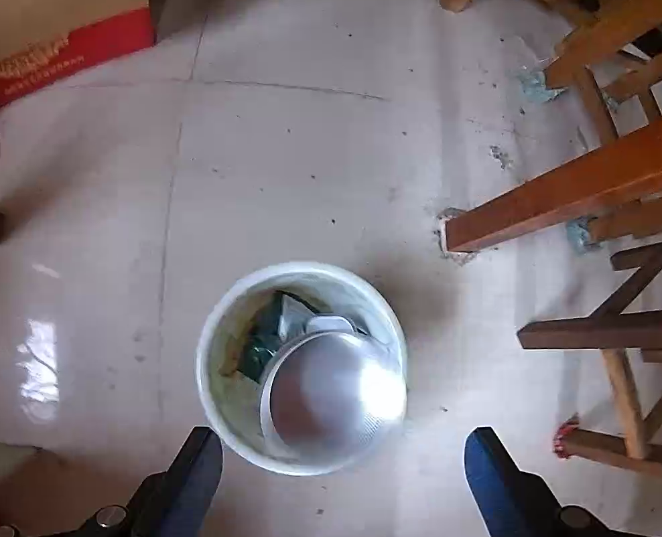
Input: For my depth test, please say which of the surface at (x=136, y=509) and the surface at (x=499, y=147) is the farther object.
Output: the surface at (x=499, y=147)
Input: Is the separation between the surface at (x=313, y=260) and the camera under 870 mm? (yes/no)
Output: yes
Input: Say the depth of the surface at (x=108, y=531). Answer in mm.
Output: 56 mm
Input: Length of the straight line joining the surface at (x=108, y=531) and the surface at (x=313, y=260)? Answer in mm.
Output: 468 mm
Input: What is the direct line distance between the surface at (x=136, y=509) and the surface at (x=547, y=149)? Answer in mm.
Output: 781 mm
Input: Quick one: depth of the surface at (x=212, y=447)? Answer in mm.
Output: 95 mm
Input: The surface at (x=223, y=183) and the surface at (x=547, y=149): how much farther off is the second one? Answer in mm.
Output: 147 mm
